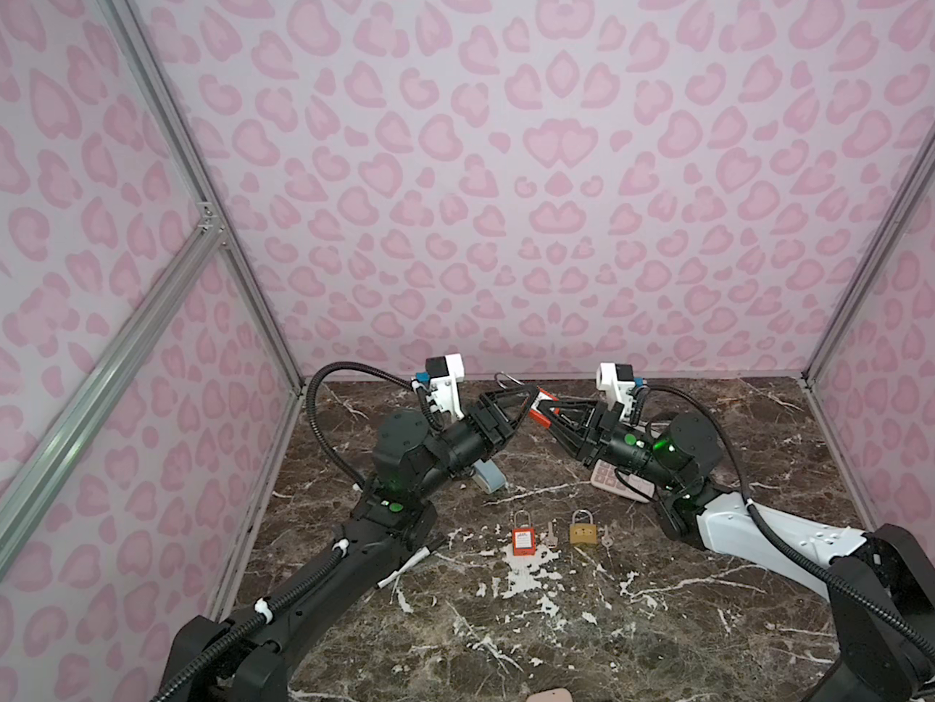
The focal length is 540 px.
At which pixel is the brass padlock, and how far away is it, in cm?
(588, 534), 96.7 cm
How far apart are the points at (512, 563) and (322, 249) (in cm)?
67.9
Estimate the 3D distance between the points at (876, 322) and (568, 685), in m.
0.89
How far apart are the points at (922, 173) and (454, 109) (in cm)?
76.5
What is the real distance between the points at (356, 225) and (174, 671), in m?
0.79
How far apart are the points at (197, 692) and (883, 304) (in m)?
1.21
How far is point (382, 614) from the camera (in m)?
0.89
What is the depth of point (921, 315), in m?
0.94
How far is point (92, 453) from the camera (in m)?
0.72
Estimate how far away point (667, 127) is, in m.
0.87
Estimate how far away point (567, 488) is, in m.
1.04
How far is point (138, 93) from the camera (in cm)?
78.2
